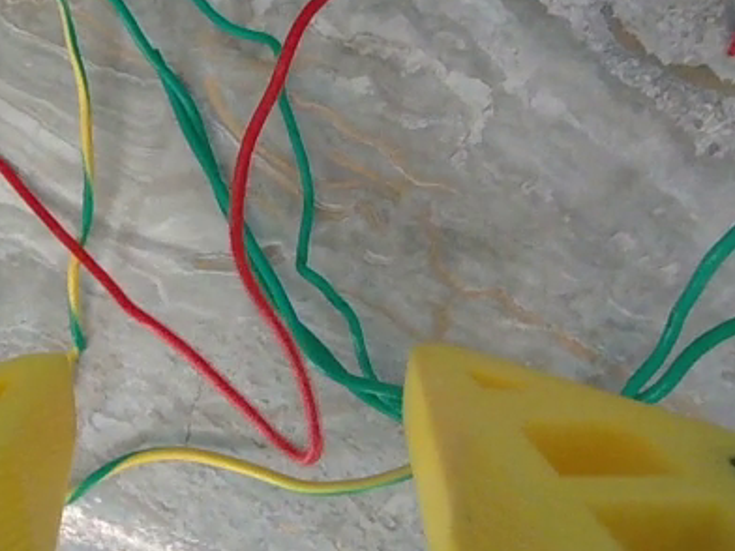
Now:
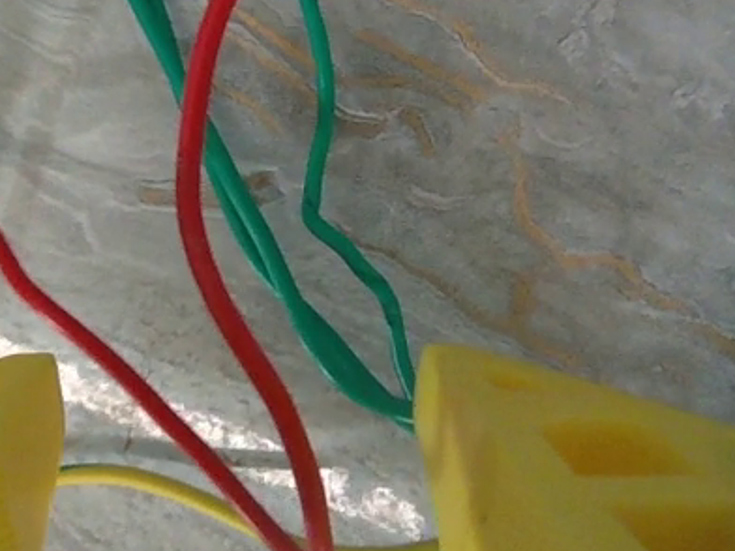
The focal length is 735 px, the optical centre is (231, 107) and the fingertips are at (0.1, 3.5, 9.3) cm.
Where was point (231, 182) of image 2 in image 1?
[255, 251]
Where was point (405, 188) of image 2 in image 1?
[362, 252]
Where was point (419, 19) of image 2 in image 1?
[364, 146]
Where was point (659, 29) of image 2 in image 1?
[508, 147]
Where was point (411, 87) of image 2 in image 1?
[362, 188]
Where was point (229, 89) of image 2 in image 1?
[250, 193]
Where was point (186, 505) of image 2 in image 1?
[229, 475]
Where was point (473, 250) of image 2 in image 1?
[407, 290]
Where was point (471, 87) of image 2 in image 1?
[399, 186]
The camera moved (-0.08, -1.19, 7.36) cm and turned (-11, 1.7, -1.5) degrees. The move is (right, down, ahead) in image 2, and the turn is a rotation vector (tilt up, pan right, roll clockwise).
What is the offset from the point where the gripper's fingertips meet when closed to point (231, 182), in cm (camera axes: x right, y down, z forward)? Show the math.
Match in image 1: (255, 251)
Lens distortion: small
With the camera's turn undone = (255, 251) rotated by (11, -1.7, 1.5) degrees = (231, 108)
Disparity in y = 108 − 182 = -74 px
Pixels from centre = 108 − 107 = 1 px
Depth = (focal length × move down − pixels from centre × move ahead) ÷ disparity = (735 × (-1.19) − 1 × 7.36) ÷ (-74) = (-874.65 − 7.36) ÷ (-74) = -882.01 ÷ (-74) = 11.9 cm
Right of the camera = (x − centre x) × depth ÷ focal length = (231 − 231) × 11.9 ÷ 735 = 0.0 cm
Down from the camera = (y − centre y) × depth ÷ focal length = (182 − 107) × 11.9 ÷ 735 = 1.2 cm
Offset = (right, down, depth) − fingertips = (0.0, 1.2, 11.9) − (0.1, 3.5, 9.3) = (-0.1, -2.3, 2.6) cm
Between the fingers? no
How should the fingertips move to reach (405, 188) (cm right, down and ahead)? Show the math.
Match in image 1: (362, 252)
Lens distortion: small
With the camera's turn undone = (362, 252) rotated by (11, -1.7, 1.5) degrees = (335, 112)
Disparity in y = 112 − 188 = -76 px
Pixels from centre = 112 − 107 = 5 px
Depth = (focal length × move down − pixels from centre × move ahead) ÷ disparity = (735 × (-1.19) − 5 × 7.36) ÷ (-76) = (-874.65 − 36.8) ÷ (-76) = -911.45 ÷ (-76) = 12.0 cm
Right of the camera = (x − centre x) × depth ÷ focal length = (405 − 231) × 12.0 ÷ 735 = 2.8 cm
Down from the camera = (y − centre y) × depth ÷ focal length = (188 − 107) × 12.0 ÷ 735 = 1.3 cm
Offset = (right, down, depth) − fingertips = (2.8, 1.3, 12.0) − (0.1, 3.5, 9.3) = (2.7, -2.2, 2.7) cm
Between the fingers? no
